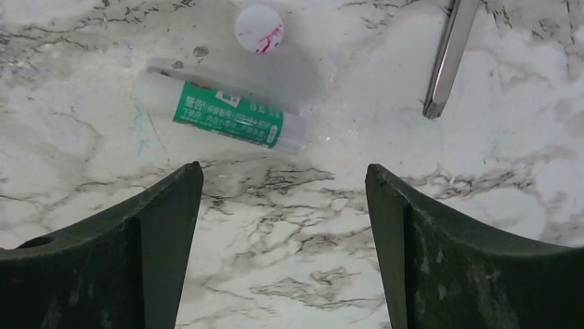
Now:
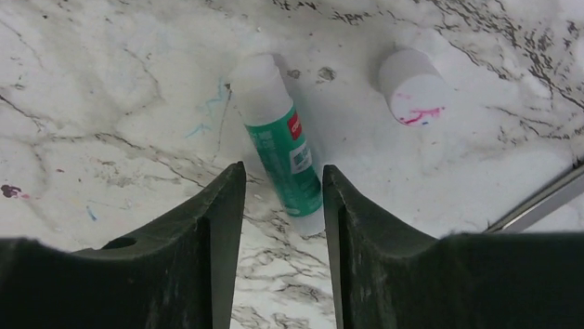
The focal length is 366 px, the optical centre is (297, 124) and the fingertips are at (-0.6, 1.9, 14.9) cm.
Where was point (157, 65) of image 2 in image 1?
[82, 112]
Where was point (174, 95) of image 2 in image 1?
[108, 128]
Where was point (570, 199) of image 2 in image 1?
[465, 42]
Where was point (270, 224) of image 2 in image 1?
[248, 194]
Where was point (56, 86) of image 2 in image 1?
[27, 166]
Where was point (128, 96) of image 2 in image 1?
[78, 146]
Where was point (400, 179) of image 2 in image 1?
[319, 103]
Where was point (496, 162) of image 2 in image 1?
[383, 47]
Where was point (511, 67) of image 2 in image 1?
out of view
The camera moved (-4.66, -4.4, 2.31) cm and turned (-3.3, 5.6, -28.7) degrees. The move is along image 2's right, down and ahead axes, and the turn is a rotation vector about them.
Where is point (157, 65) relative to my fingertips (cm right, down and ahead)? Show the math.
In image 1: (82, 112)
Lens distortion: small
Corrected for the turn = (82, 112) rotated by (3.3, -5.6, 28.7) degrees = (70, -29)
Shift in y = -29 - 65 = -94 px
Pixels from centre = -29 - 124 = -153 px
Depth = (focal length × move down - pixels from centre × move ahead) / shift = (366 × (-4.4) - (-153) × 2.31) / (-94) = (-1610.4 - (-353.43)) / (-94) = -1256.97 / (-94) = 13.4 cm
Right of the camera = (x - centre x) × depth / focal length = (157 - 297) × 13.4 / 366 = -5.1 cm
Down from the camera = (y - centre y) × depth / focal length = (65 - 124) × 13.4 / 366 = -2.2 cm
From the fingertips = (right, down, depth) - fingertips = (-5.1, -2.2, 13.4) - (-0.6, 1.9, 14.9) = (-4.5, -4.1, -1.5) cm
Between the fingers? no
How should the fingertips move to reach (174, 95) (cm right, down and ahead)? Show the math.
In image 1: (108, 128)
Lens distortion: small
Corrected for the turn = (108, 128) rotated by (3.3, -5.6, 28.7) degrees = (88, 1)
Shift in y = 1 - 95 = -94 px
Pixels from centre = 1 - 124 = -123 px
Depth = (focal length × move down - pixels from centre × move ahead) / shift = (366 × (-4.4) - (-123) × 2.31) / (-94) = (-1610.4 - (-284.13)) / (-94) = -1326.27 / (-94) = 14.1 cm
Right of the camera = (x - centre x) × depth / focal length = (174 - 297) × 14.1 / 366 = -4.7 cm
Down from the camera = (y - centre y) × depth / focal length = (95 - 124) × 14.1 / 366 = -1.1 cm
From the fingertips = (right, down, depth) - fingertips = (-4.7, -1.1, 14.1) - (-0.6, 1.9, 14.9) = (-4.1, -3.0, -0.8) cm
Between the fingers? no
